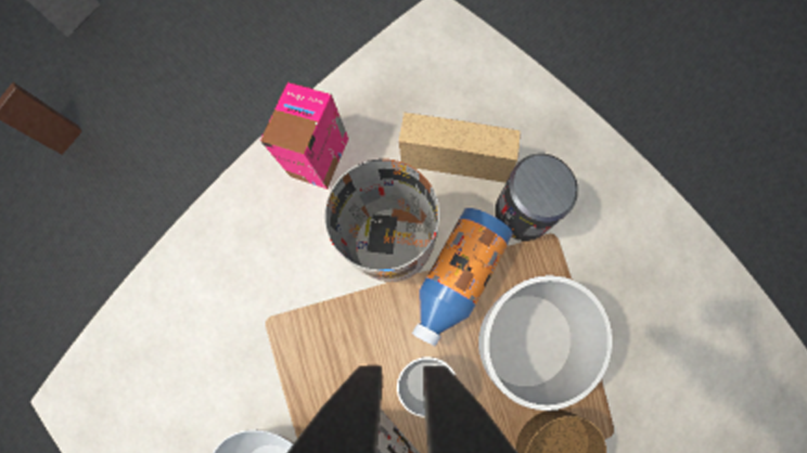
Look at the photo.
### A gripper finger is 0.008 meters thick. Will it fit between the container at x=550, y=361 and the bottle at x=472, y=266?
yes

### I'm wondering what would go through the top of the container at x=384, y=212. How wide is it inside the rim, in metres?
approximately 0.101 meters

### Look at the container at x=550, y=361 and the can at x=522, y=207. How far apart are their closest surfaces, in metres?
approximately 0.055 meters

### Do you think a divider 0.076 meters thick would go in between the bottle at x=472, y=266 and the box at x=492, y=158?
no

